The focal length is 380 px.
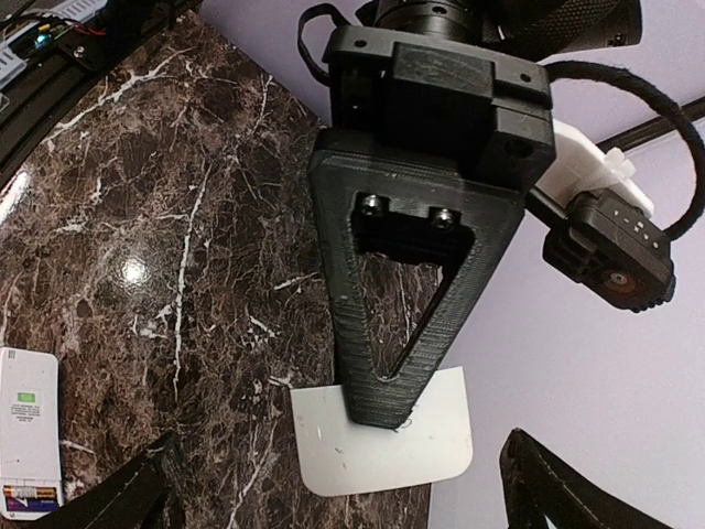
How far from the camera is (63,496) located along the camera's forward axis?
20.5 centimetres

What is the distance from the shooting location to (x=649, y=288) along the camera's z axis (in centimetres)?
10.8

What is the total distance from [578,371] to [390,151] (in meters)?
0.598

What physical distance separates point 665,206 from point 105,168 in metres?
0.873

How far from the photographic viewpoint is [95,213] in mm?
312

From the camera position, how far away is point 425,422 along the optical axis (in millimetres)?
103

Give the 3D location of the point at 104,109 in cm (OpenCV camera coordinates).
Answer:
(-26.8, -17.5, 34.3)

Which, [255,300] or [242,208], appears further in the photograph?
[242,208]

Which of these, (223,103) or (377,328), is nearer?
(223,103)

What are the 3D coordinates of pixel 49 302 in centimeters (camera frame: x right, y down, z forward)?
(-25.2, 3.2, 25.6)

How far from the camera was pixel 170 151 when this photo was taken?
15.74 inches

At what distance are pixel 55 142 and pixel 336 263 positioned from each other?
14.36 inches

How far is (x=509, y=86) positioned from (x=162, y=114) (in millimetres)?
441

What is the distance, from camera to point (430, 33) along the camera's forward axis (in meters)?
0.117

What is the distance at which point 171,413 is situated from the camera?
12.21 inches

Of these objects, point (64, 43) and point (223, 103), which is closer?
point (64, 43)

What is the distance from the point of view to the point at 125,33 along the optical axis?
0.364m

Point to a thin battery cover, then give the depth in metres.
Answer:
(441, 442), 0.102 metres
